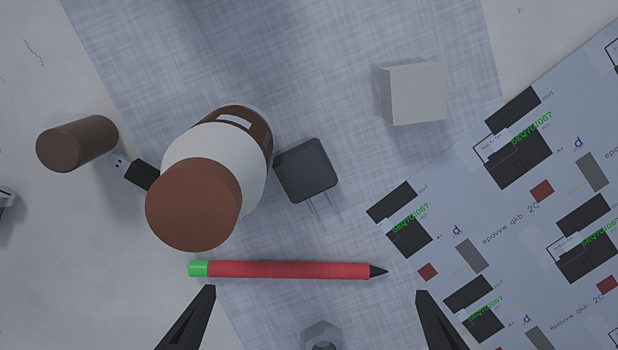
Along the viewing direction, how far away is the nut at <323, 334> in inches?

10.6 in

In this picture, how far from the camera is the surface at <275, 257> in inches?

10.5 in

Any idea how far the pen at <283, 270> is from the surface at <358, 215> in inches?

2.4 in

